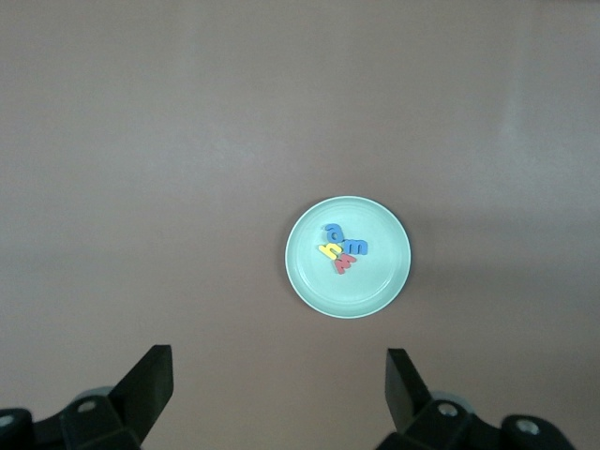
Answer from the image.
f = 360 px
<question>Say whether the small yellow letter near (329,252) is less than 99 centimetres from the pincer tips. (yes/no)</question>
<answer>Yes.</answer>
